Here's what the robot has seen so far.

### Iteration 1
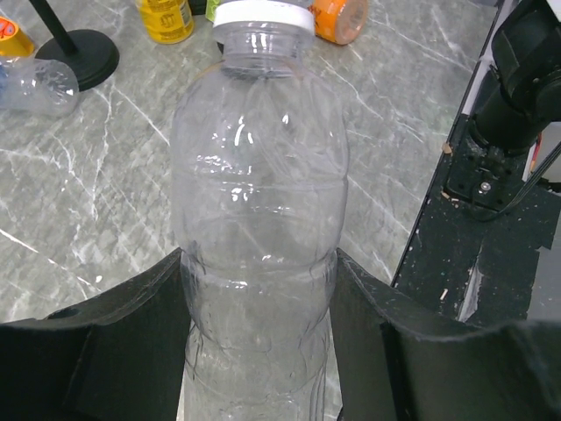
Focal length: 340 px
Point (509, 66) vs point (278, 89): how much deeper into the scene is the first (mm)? 195
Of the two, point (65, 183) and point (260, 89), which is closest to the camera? point (260, 89)

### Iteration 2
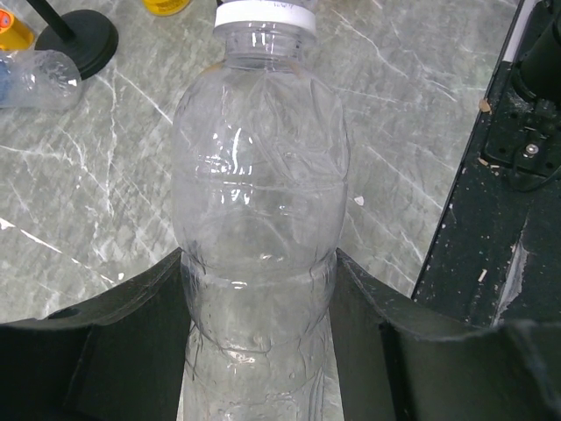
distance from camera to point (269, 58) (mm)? 96
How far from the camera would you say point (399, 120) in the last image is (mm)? 348
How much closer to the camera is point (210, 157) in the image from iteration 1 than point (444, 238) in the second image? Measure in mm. 205
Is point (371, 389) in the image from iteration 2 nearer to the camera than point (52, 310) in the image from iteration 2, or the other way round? point (371, 389) in the image from iteration 2
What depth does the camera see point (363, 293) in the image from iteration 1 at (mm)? 92
